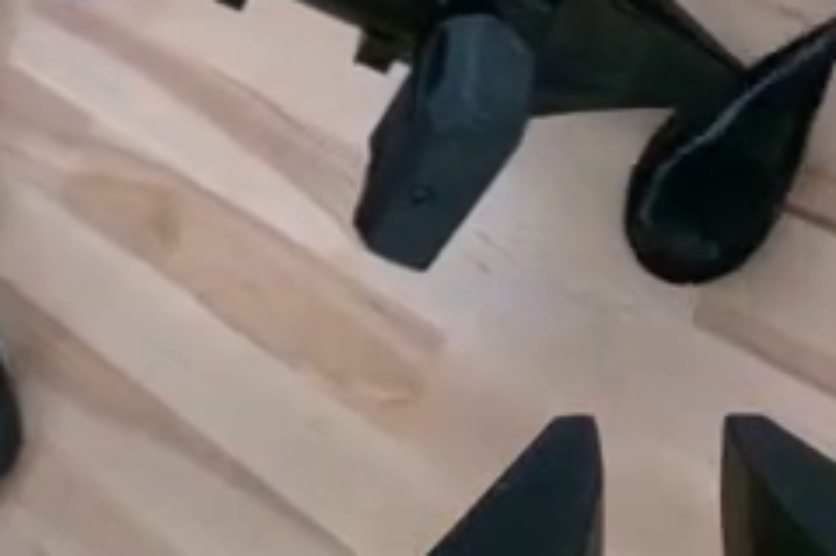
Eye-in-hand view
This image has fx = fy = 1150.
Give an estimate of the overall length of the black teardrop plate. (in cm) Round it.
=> 8
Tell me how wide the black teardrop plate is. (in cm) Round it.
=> 4
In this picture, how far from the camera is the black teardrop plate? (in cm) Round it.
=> 34
